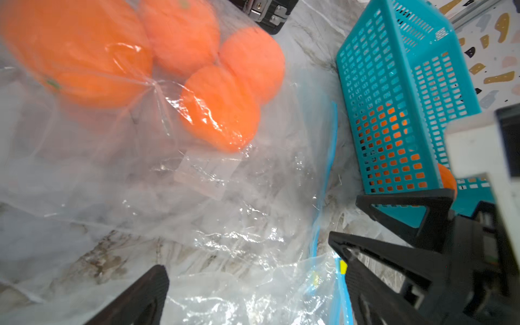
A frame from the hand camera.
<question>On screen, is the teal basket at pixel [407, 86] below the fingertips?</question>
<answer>no</answer>
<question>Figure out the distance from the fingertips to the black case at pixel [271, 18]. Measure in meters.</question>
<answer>0.271 m</answer>
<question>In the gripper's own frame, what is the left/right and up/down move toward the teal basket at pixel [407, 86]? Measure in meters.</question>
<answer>0.183 m right, 0.073 m up</answer>
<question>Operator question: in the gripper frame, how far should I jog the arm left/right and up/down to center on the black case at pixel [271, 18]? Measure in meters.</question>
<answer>0.019 m right, 0.144 m up</answer>
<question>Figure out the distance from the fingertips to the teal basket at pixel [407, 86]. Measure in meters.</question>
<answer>0.266 m</answer>
